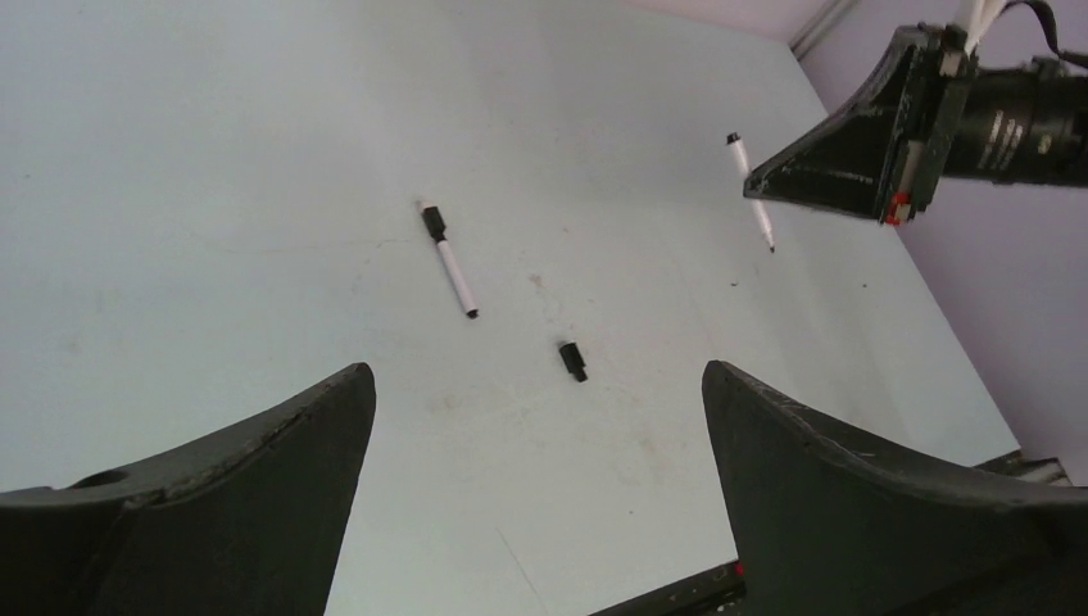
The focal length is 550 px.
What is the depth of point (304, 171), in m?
0.452
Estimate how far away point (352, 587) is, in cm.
33.3
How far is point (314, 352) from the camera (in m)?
0.390
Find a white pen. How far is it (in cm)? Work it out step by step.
Position in the image: (436, 225)
Edge pixels: (425, 201), (474, 318)
Apparent size = √((474 - 425)² + (318 - 201)²) = 127 px
Physical size ≈ 11.2 cm
Depth = focal length · physical size / apparent size = 550 · 11.2 / 127 = 48.5 cm
